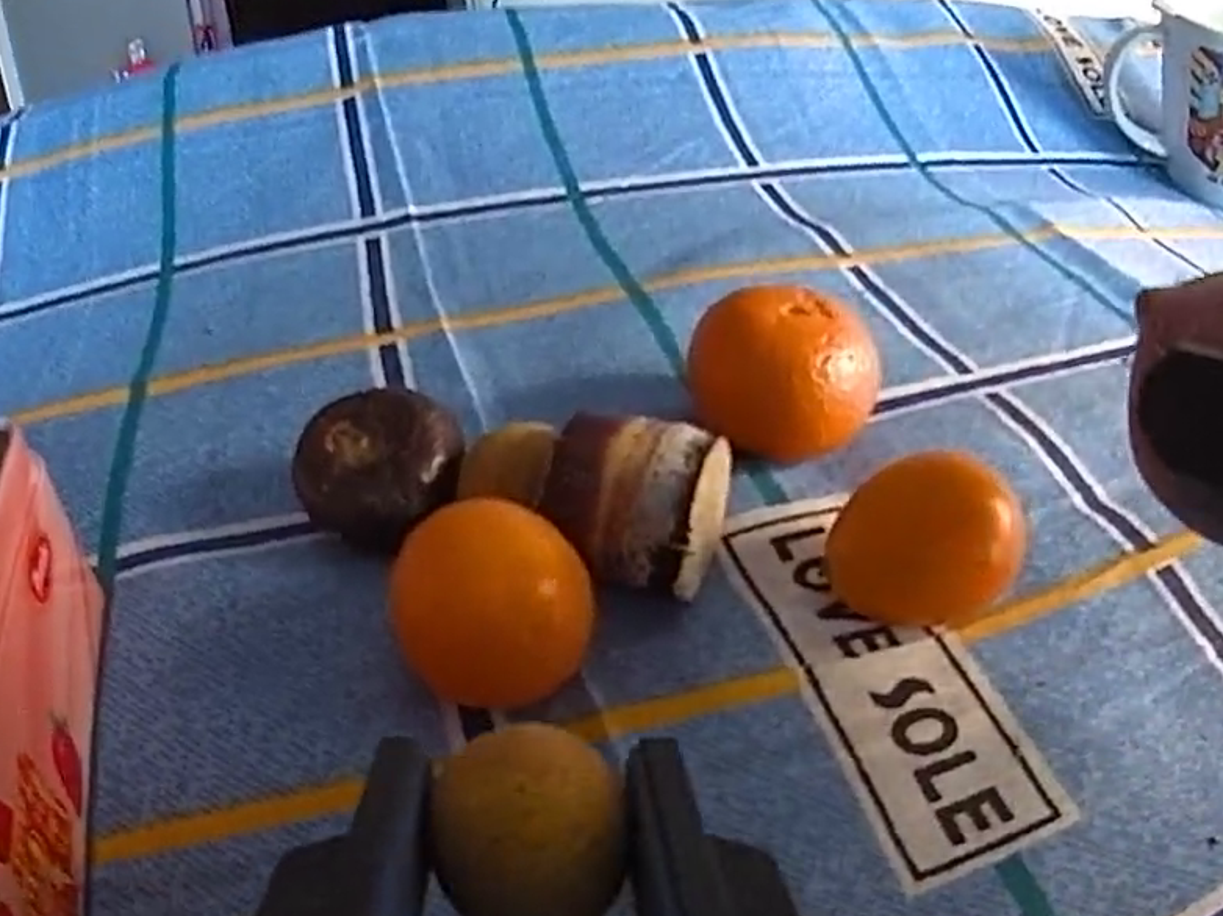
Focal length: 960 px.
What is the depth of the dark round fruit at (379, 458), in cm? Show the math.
Physical span ≈ 3.8 cm
Edges: (312, 523), (437, 402)
Span in the image = √((437 − 312)² + (523 − 402)²) = 174 px
Distance from the camera = focal length × physical span ÷ span in the image = 960 × 3.8 ÷ 174 = 21.0 cm
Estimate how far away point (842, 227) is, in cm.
32.1
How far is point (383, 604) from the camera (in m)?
0.20
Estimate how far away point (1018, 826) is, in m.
0.14
